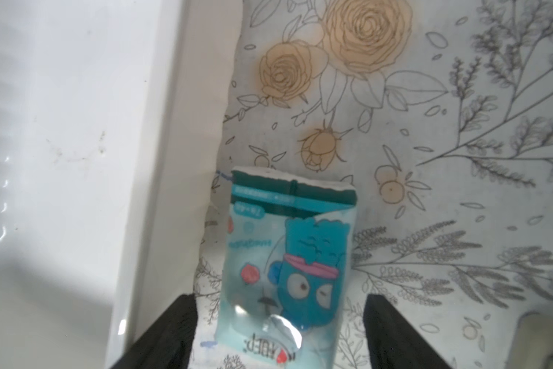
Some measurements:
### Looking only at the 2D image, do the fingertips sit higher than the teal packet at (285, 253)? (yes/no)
No

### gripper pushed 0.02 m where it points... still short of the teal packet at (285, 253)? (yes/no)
No

